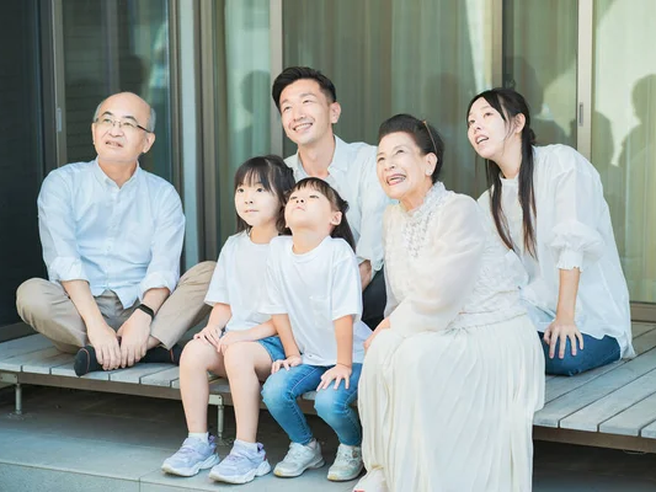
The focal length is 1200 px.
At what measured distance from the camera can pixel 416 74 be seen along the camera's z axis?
5254 millimetres

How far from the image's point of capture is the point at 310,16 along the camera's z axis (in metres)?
5.41

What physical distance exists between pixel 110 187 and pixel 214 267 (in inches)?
20.5

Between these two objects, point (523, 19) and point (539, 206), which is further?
point (523, 19)

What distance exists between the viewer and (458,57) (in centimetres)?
518

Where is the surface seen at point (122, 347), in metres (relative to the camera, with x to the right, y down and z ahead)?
(-0.74, 0.36, 4.31)

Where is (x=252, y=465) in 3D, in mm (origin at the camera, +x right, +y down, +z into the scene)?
(-237, 693, 3792)

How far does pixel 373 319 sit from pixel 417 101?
1.29 m

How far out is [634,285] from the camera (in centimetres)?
508

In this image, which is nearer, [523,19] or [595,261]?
[595,261]

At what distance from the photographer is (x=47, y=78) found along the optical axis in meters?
5.22

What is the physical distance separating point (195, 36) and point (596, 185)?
7.57 feet

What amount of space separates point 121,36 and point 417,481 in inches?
117

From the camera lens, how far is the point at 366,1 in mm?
5295

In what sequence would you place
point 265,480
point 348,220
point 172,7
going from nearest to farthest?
1. point 265,480
2. point 348,220
3. point 172,7

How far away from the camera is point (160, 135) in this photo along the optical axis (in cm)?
570

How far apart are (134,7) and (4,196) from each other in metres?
1.19

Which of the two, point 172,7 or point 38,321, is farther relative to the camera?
point 172,7

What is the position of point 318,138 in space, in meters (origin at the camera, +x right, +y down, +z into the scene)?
(-0.04, -0.39, 4.39)

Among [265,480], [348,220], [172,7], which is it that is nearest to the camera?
[265,480]

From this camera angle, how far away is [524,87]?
16.6 feet

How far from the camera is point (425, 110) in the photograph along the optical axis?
526 cm

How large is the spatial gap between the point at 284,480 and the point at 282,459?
10.4 inches
